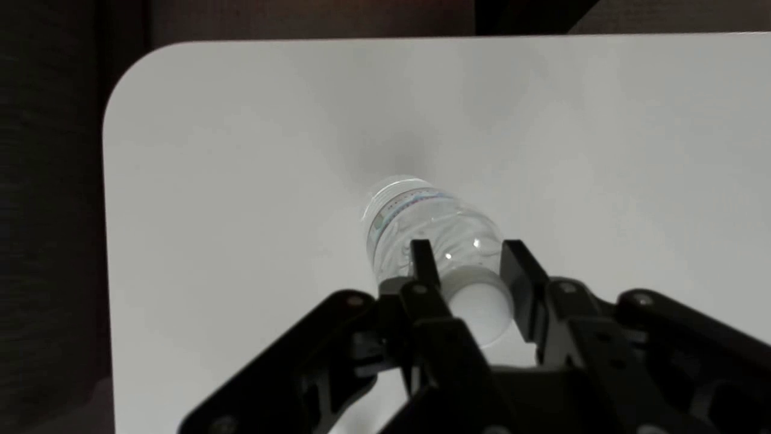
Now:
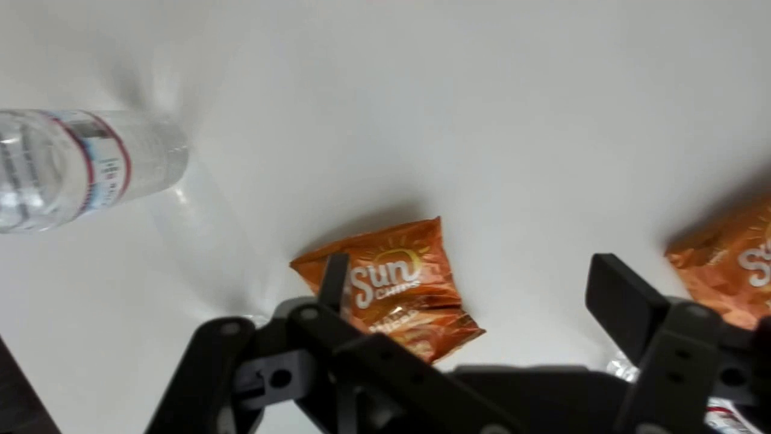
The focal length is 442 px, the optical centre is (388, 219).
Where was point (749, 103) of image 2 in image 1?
out of view
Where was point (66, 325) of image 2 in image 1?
[182, 392]
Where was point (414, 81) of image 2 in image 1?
[610, 281]
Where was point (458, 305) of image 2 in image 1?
out of view
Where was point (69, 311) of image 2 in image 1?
[193, 379]
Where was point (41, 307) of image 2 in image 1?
[168, 366]
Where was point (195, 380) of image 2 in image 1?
on the gripper
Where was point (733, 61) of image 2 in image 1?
out of view
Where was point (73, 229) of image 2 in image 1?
[238, 302]
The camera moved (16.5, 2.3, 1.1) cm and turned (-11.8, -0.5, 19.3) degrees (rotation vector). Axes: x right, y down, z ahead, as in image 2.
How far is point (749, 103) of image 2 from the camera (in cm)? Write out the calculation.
Same point in image 1: out of view, so can't triangulate
Depth by eye ≈ 36.7 cm
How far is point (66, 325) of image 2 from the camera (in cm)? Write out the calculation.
Same point in image 1: (182, 392)
Lens distortion: small
Without the rotation = (182, 392) rotated by (11.8, 0.5, -19.3) degrees = (250, 347)
Parallax in x = 250 - 66 = 184 px
Pixels from centre = 250 - 388 = -138 px
Depth = (focal length · move right - pixels from centre · move ahead) / parallax = (442 · 16.5 - (-138) · 1.1) / 184 = (7293 - (-151.8)) / 184 = 7444.8 / 184 = 40.5 cm
